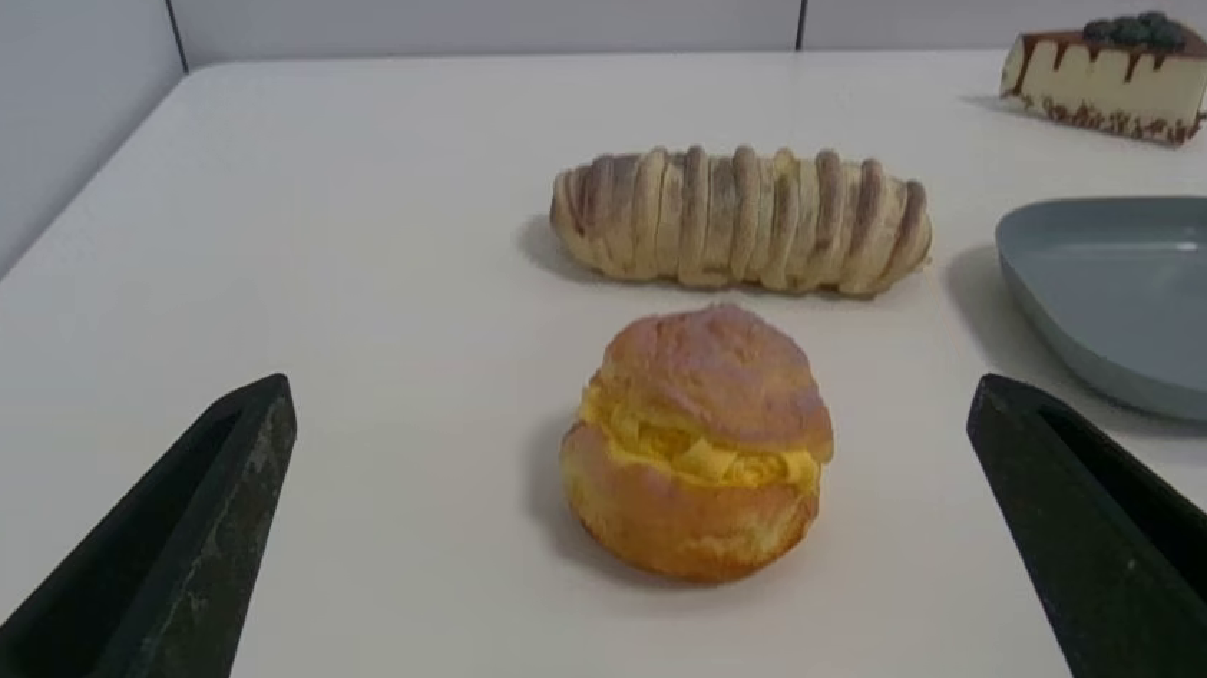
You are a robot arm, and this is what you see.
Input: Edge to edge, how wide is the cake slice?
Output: 5.5cm.
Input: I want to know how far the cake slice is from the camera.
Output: 47.3cm.
